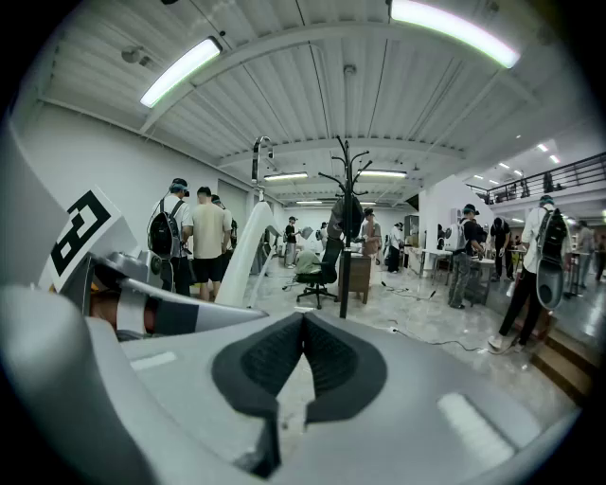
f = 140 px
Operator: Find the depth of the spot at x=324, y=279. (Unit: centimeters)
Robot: 208.8 cm.
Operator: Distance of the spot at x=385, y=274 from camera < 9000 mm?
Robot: Yep.
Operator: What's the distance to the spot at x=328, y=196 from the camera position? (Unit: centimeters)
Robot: 465.0 cm.
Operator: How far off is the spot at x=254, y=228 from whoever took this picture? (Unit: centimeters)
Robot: 16.4 cm.
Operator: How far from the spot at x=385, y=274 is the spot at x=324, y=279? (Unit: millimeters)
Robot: 2620 mm.
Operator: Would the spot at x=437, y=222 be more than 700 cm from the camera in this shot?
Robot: Nope.
